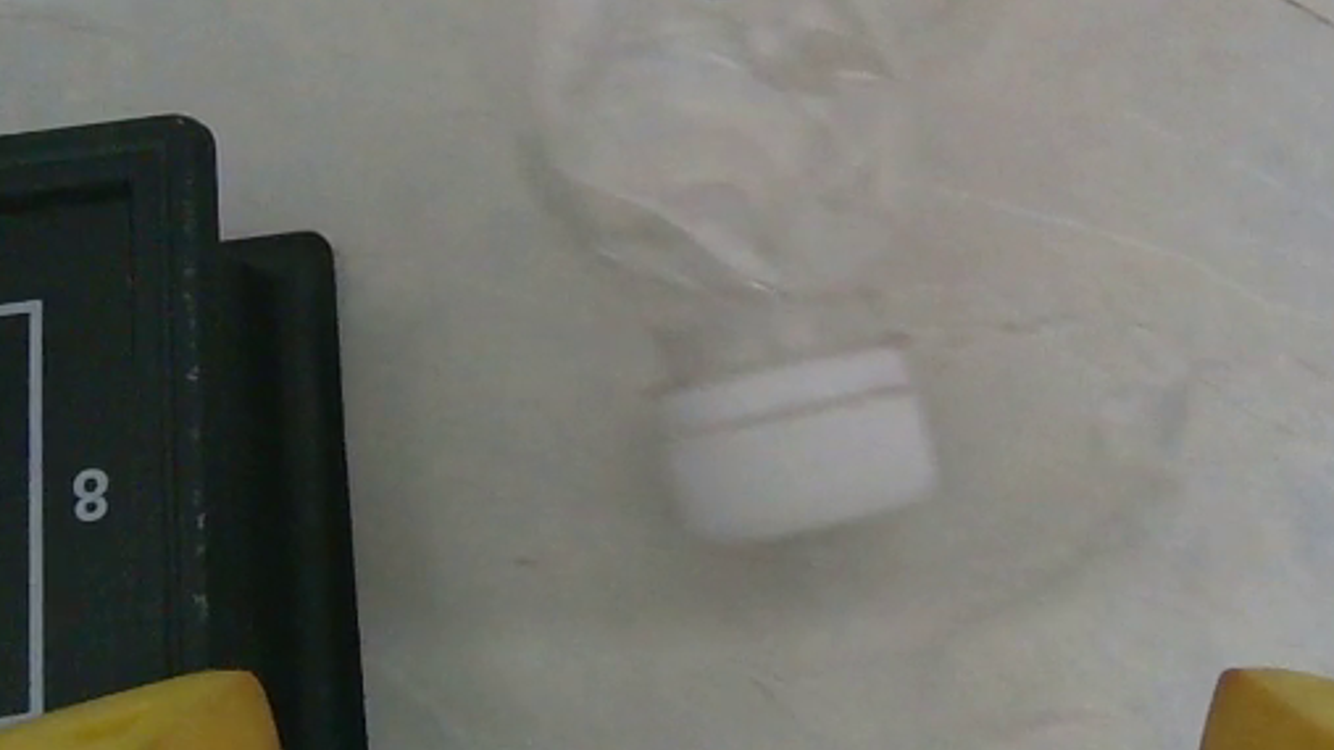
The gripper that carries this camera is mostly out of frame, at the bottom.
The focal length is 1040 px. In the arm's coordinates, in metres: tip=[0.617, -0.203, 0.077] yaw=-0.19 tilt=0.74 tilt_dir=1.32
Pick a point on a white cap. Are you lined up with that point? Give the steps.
White cap: pixel (803, 446)
Spot straight below the gripper: (714, 700)
Offset right in the image ≈ 0.008 m
Offset up in the image ≈ 0.028 m
Image right, in the arm's axes = (cos(yaw), sin(yaw)) = (cos(-0.19), sin(-0.19)) = (0.982, -0.189)
Image up, in the arm's axes = (-sin(yaw), cos(yaw)) = (0.189, 0.982)
Move = offset right × image right + offset up × image up = 0.008 × (0.982, -0.189) + 0.028 × (0.189, 0.982) = (0.013, 0.026) m
Goal = tip + move = (0.617, -0.203) + (0.013, 0.026) = (0.630, -0.177) m
Length of the move = √(0.013² + 0.026²) = 0.029 m
Lined up (within 0.02 m)? 0.029 ≥ 0.02, so no
